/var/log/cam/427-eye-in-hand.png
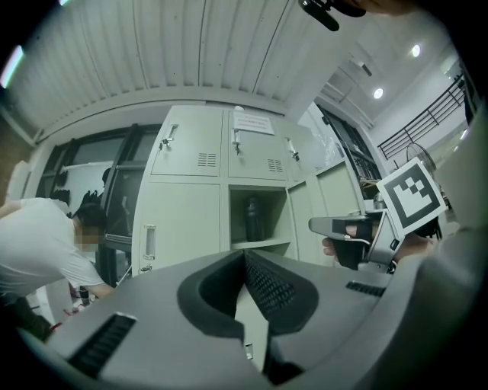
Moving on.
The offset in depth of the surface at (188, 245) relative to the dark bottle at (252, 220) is -154mm.
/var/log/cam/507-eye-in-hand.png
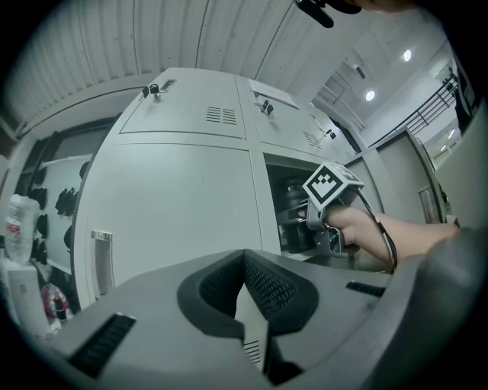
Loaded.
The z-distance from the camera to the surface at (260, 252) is 100mm.
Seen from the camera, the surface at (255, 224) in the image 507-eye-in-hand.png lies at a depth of 169mm.
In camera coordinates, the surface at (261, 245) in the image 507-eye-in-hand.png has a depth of 160mm.
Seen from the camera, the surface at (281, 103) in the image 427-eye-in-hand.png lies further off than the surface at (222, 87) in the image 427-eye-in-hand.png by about 201mm.
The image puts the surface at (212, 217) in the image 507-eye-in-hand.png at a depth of 153mm.
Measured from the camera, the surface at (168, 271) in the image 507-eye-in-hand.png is 61mm away.
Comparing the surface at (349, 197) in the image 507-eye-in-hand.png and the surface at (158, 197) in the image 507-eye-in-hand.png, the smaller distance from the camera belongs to the surface at (158, 197) in the image 507-eye-in-hand.png.
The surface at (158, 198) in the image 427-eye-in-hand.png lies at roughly 348mm from the camera.
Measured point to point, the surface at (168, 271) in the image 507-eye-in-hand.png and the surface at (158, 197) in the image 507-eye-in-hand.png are 113mm apart.
